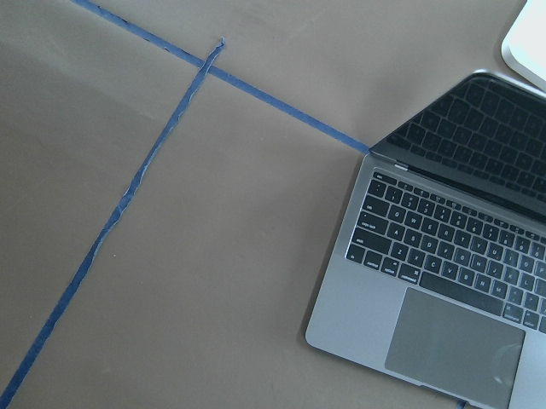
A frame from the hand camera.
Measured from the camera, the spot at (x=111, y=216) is 0.397 meters away.
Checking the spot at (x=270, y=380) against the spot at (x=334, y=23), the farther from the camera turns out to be the spot at (x=334, y=23).
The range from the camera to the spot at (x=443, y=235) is 0.428 meters.
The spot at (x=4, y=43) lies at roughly 0.416 meters from the camera.
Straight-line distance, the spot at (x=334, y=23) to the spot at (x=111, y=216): 0.330 meters.
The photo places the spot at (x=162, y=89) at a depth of 0.426 meters.
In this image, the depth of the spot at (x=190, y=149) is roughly 0.418 meters.
